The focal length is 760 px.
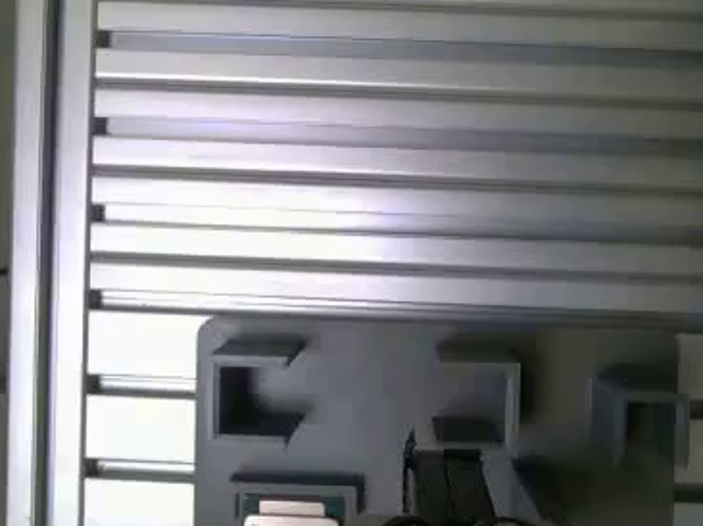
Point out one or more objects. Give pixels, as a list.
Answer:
- partly hidden cpu (290,525)

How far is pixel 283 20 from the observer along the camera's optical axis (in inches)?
13.48

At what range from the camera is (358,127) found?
1.128 ft

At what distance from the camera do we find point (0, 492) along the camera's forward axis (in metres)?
1.22

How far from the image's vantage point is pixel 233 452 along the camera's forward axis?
0.35m

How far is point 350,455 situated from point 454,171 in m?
0.14

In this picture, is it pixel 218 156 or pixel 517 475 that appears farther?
pixel 218 156

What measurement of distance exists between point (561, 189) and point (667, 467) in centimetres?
13.5

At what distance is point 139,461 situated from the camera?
0.36 m

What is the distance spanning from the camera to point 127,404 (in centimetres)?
35.7

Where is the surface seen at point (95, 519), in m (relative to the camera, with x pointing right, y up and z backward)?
(-0.120, -0.120, -0.361)

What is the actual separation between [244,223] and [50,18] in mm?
129

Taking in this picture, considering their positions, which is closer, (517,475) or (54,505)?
(517,475)

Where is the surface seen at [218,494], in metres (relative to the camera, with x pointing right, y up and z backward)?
(-0.060, -0.105, -0.349)

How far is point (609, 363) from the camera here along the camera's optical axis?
33.6 cm

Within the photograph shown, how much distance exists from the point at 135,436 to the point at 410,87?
0.20 m

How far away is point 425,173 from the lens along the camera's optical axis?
343 millimetres
